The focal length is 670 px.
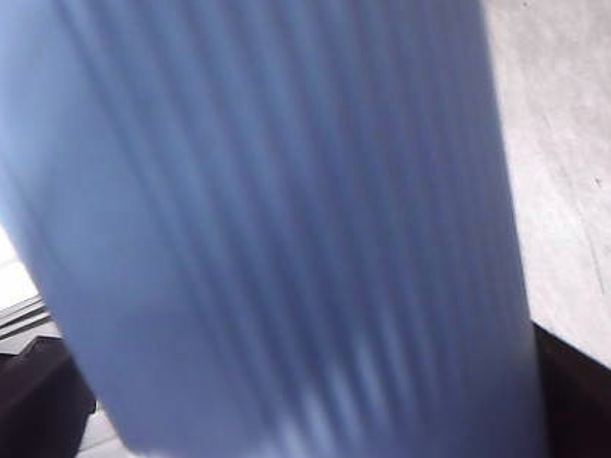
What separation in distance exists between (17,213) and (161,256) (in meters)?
0.019

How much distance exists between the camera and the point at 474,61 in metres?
0.078

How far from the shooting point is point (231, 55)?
65 mm

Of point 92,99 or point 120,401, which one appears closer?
point 92,99

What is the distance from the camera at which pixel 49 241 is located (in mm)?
79

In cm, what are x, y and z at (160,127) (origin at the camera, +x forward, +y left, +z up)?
(6.8, 1.5, 1.0)

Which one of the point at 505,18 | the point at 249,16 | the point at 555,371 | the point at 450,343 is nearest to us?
the point at 249,16

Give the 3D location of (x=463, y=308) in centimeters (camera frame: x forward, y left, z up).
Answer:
(8.5, -2.0, -1.0)

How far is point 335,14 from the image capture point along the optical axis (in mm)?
66

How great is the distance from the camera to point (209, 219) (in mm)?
73

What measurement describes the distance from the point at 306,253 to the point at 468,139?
0.024 meters

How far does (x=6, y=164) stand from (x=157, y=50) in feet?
0.078

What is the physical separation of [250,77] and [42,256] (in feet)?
0.115

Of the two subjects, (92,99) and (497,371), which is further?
(497,371)

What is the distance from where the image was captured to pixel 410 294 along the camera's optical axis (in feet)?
0.264

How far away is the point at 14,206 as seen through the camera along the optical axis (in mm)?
78

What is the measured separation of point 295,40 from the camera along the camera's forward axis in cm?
6.6

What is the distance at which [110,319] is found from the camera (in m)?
0.083

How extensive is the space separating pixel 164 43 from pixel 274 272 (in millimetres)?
28

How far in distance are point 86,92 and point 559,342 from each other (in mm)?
89

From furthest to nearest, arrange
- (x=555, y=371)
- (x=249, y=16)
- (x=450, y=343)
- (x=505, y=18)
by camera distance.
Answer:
(x=505, y=18)
(x=555, y=371)
(x=450, y=343)
(x=249, y=16)

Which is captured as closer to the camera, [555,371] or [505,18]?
[555,371]

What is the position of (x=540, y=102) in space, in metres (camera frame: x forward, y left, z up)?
(0.340, -0.121, 0.065)
